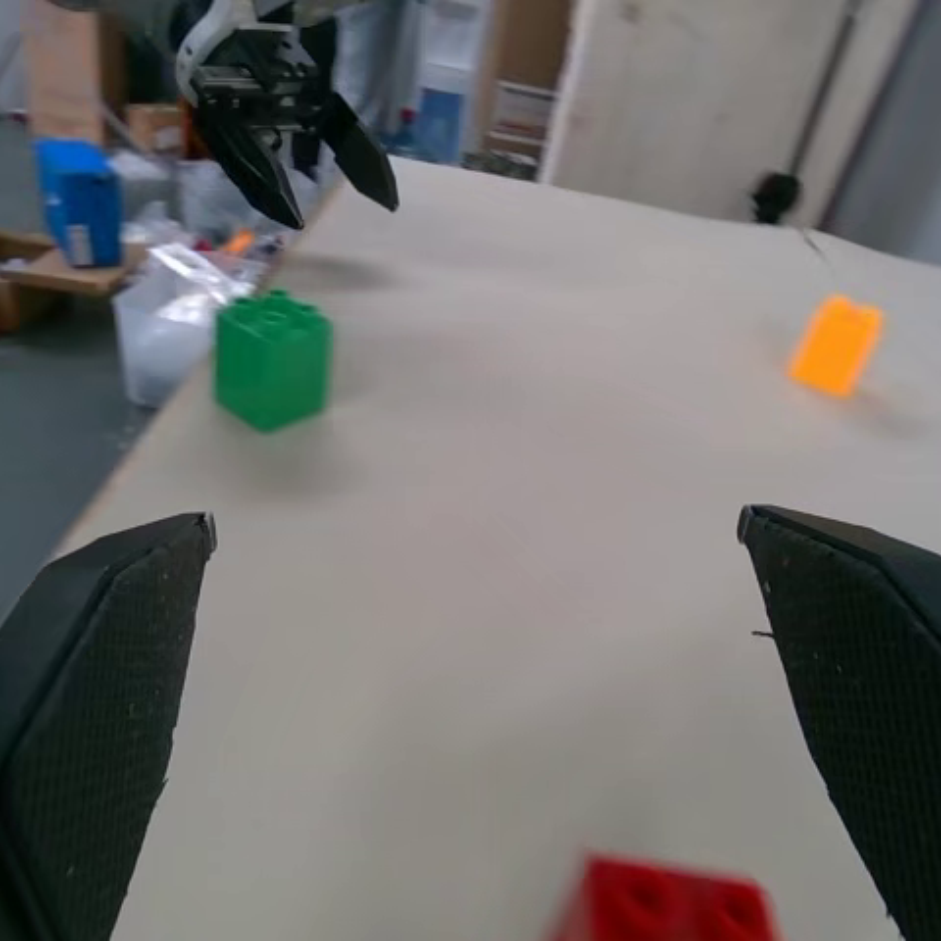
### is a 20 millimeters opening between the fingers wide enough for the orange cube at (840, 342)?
No.

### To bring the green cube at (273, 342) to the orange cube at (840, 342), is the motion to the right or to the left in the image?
Right.

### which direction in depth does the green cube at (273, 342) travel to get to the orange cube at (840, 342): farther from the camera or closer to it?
Farther.

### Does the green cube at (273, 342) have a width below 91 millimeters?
Yes.

